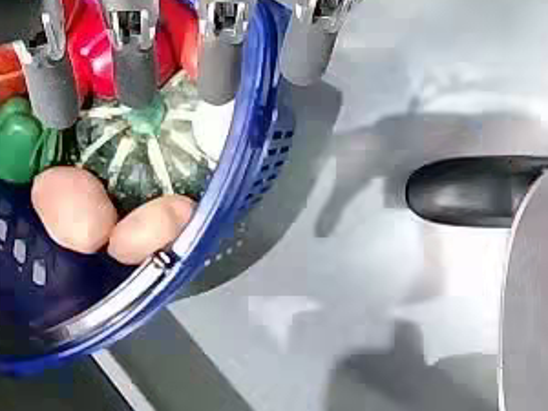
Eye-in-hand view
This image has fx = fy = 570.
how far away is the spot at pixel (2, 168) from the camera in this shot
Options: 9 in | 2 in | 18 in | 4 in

18 in

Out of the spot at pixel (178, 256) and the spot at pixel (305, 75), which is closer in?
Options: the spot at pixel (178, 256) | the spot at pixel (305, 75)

the spot at pixel (305, 75)

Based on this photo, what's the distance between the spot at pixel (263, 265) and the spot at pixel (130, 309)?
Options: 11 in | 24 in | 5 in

11 in

